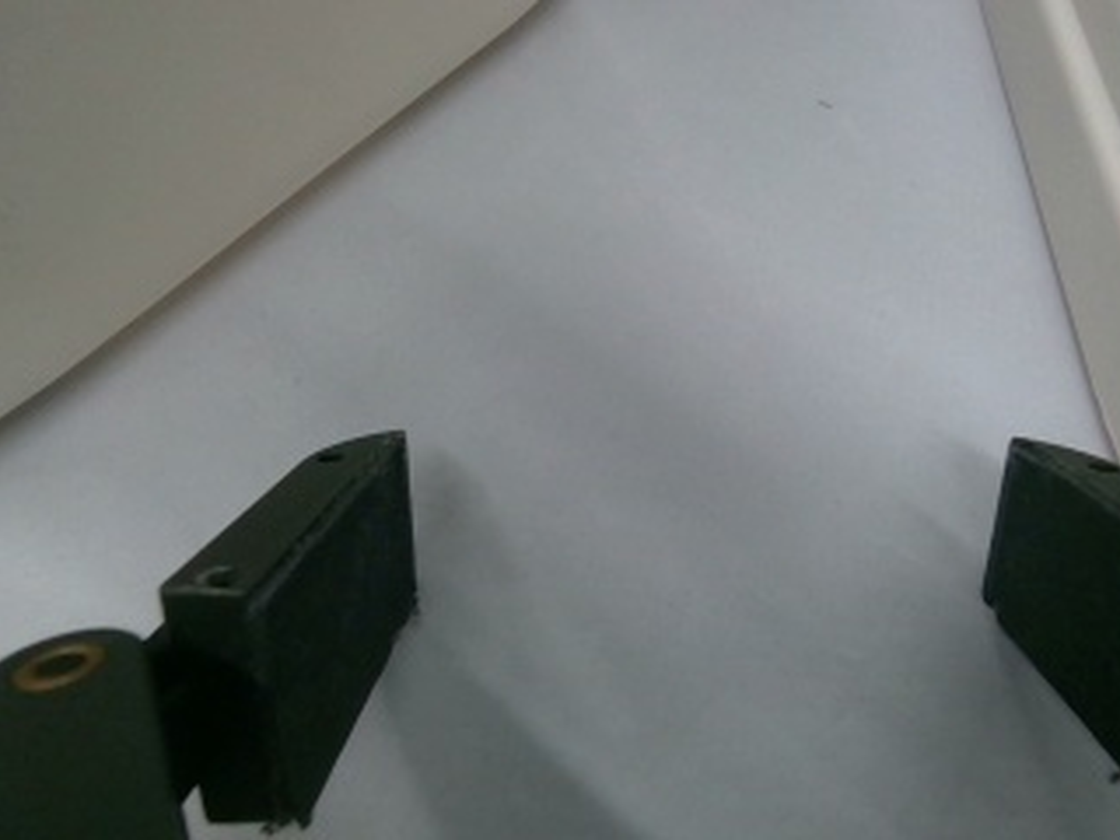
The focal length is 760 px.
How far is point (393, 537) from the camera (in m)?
0.09
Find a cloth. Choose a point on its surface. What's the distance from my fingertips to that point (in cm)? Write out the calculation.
Where the fingertips would meet: pixel (685, 463), depth ≈ 11.2 cm
Cloth: pixel (708, 351), depth ≈ 12.3 cm
Forward = object depth − fingertip depth = 12.3 − 11.2 = 1.1 cm
Right of the fingertips ≈ 0.5 cm
Down from the fingertips ≈ -1.7 cm
Total distance = √(forward² + right² + down²) = √(1.1² + 0.5² + (-1.7)²) = 2.1 cm
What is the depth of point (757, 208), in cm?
13.7
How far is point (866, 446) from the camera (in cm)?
11.5
